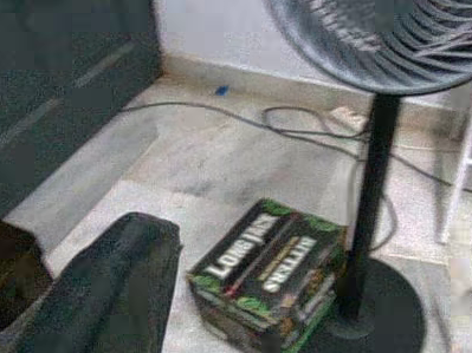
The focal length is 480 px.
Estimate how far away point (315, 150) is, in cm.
121.0
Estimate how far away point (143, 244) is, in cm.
8.3
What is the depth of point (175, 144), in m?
1.21
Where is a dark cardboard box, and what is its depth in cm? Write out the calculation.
Pixel: (264, 283)
Endpoints: (223, 338), (313, 216)
Apparent size = √((313 - 223)² + (338 - 216)²) = 152 px
Physical size ≈ 25.4 cm
Distance = focal length × physical size / apparent size = 480 × 25.4 / 152 = 80.2 cm
